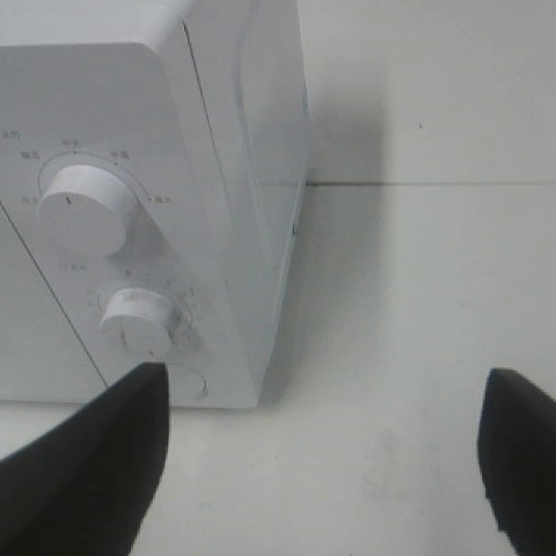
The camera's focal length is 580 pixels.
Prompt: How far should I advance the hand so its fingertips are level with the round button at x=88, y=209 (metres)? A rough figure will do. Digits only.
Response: 0.12

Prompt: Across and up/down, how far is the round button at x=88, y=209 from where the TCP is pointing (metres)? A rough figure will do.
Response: 0.09 to the left, 0.01 up

